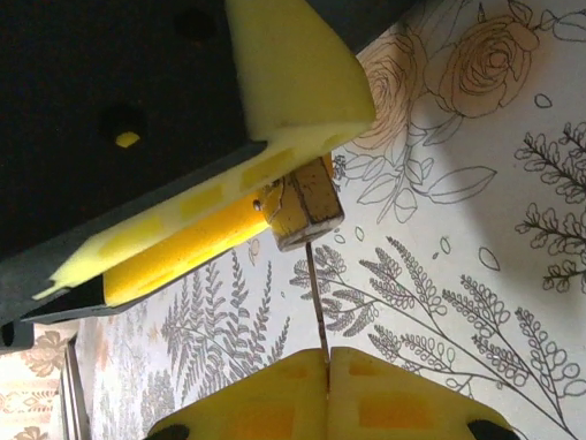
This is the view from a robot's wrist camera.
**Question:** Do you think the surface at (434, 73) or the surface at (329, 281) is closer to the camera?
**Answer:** surface at (434, 73)

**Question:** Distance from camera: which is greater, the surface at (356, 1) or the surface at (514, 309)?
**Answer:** surface at (356, 1)

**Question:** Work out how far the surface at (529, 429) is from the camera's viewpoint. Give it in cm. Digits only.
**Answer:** 8.8

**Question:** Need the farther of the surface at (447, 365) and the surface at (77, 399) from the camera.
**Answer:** surface at (77, 399)

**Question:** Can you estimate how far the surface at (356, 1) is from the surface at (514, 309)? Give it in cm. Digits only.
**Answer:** 9.0

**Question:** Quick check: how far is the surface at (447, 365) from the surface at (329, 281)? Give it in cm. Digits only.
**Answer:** 5.3

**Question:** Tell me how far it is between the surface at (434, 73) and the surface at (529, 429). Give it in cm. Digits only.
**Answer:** 9.1

